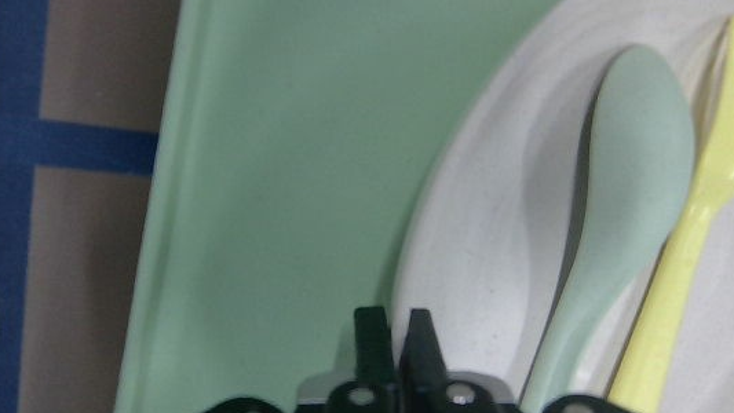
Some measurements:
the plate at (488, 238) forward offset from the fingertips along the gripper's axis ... 0.020 m.
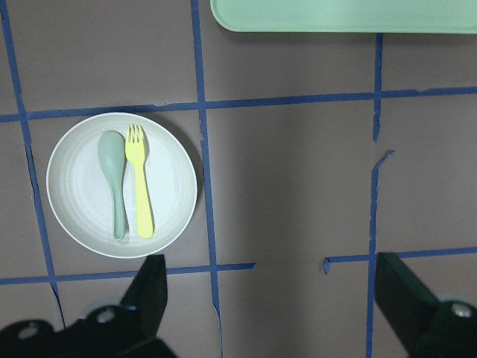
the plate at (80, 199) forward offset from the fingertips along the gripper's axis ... 0.315 m.
